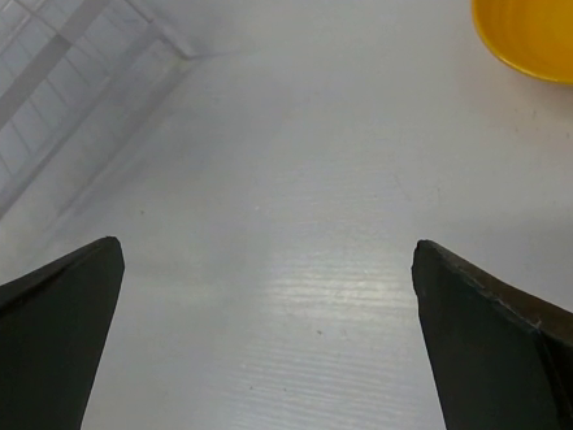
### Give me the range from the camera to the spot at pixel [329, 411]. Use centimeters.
31.8 cm

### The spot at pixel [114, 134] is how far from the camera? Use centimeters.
46.9 cm

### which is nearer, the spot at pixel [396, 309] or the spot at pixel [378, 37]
the spot at pixel [396, 309]

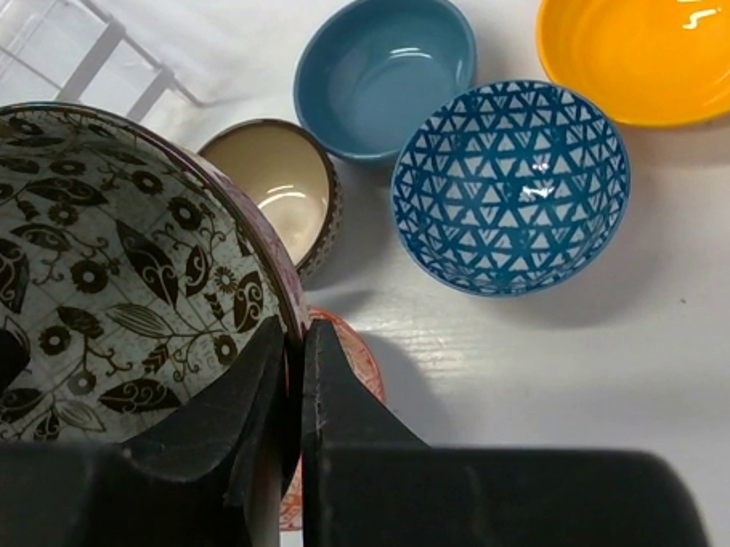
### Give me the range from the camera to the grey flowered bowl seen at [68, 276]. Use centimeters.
18.3 cm

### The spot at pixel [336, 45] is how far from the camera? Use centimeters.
41.5 cm

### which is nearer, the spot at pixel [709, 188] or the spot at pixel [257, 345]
the spot at pixel [257, 345]

